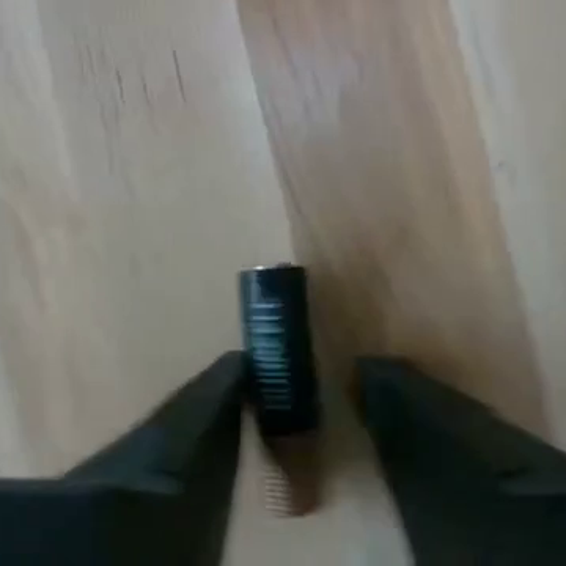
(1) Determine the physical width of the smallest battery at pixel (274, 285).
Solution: 1 centimeter
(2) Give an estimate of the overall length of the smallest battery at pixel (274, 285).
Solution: 3 centimeters
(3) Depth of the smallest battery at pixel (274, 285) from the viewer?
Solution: 8 centimeters
